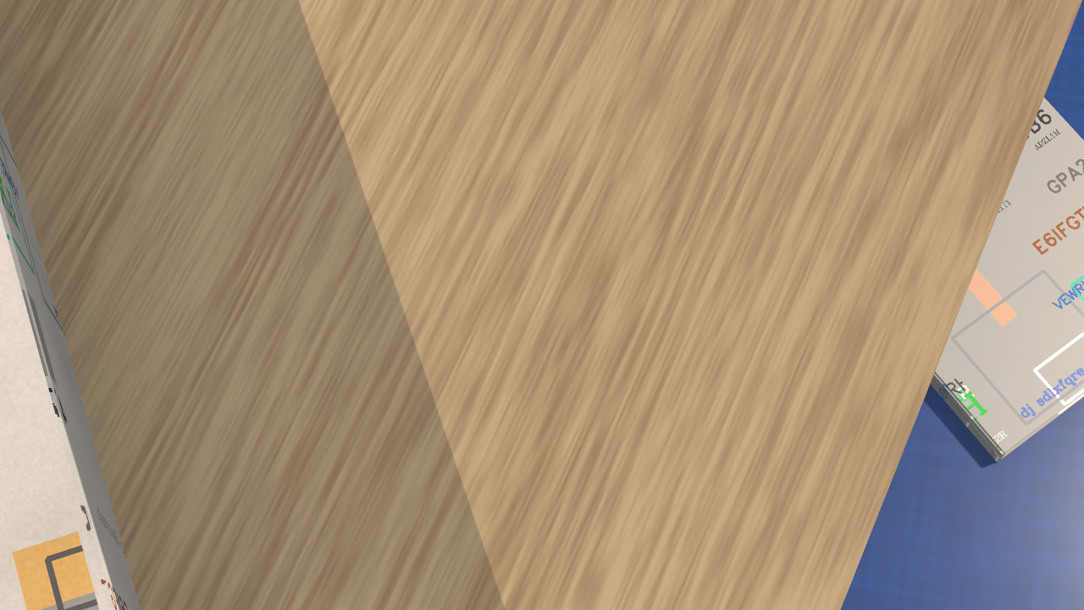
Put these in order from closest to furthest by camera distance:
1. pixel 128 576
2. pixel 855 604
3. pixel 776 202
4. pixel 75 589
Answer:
1. pixel 75 589
2. pixel 128 576
3. pixel 776 202
4. pixel 855 604

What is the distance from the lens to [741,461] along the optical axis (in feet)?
1.38

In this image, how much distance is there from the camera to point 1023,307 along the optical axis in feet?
3.10

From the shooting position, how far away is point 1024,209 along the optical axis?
3.158 feet

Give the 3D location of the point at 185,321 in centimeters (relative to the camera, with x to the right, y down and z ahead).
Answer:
(-7.1, 0.3, 43.0)

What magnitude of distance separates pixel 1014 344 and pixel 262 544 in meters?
0.59

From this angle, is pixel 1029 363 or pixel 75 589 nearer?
pixel 75 589

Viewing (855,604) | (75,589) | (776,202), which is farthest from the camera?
(855,604)

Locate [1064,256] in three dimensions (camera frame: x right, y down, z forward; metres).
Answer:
(0.230, -0.021, 0.954)

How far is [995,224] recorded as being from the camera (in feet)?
3.15

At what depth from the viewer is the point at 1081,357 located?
3.076 feet

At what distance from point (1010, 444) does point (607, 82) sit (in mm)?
522

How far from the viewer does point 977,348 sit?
0.94m

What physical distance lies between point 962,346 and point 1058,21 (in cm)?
49.8

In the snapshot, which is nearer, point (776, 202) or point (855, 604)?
point (776, 202)

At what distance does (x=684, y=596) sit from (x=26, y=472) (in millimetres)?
124

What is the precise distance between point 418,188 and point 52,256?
0.245 feet

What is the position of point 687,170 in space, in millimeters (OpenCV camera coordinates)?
(30, -27, 441)

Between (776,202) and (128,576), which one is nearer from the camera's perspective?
(128,576)

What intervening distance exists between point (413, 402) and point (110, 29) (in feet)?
0.34

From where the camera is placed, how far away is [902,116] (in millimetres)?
445

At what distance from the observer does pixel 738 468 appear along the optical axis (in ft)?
1.37

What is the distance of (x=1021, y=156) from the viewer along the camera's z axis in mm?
972
